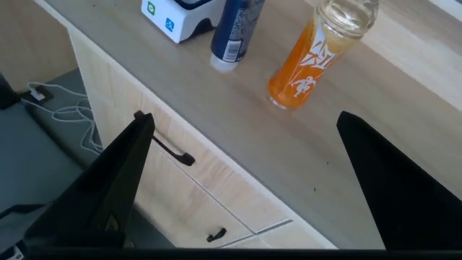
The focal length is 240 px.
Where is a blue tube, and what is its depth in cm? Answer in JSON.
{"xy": [242, 10], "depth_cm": 29.5}
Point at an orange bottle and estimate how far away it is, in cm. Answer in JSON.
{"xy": [342, 21], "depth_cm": 24.7}
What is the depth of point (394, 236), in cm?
8.5
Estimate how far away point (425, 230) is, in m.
0.073
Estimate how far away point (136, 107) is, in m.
0.390
